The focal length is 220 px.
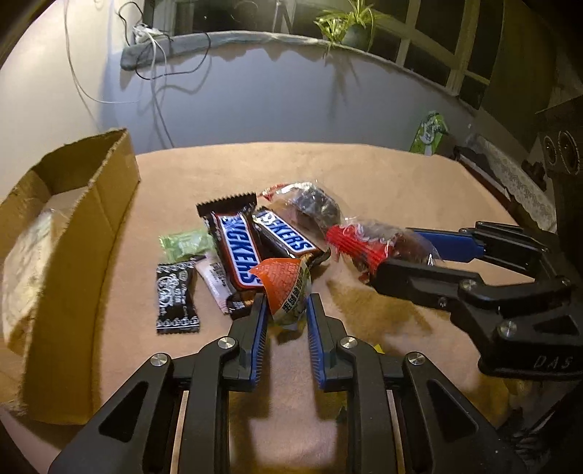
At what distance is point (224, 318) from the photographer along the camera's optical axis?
129 mm

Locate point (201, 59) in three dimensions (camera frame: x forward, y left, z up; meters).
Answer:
(0.430, 0.236, 0.498)

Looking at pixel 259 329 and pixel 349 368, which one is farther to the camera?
pixel 259 329

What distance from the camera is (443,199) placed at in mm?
266

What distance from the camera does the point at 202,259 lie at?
6.01 inches

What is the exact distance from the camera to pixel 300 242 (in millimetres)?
155

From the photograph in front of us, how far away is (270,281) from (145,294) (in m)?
0.095

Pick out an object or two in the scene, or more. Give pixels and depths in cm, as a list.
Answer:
- rounded orange-topped snack (288, 292): 10.6 cm

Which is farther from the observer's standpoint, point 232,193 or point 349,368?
point 232,193

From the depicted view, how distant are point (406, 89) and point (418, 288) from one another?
90.4 cm

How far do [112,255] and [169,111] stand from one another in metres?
0.580

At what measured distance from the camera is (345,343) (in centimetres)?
7.8

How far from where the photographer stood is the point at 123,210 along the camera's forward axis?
0.553ft

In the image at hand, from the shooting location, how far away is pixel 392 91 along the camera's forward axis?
2.056ft

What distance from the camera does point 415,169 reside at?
0.313 m

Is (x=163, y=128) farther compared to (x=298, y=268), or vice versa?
(x=163, y=128)

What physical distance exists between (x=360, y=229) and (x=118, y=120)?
751mm

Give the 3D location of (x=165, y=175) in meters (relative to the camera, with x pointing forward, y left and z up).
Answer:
(0.217, 0.137, 0.073)
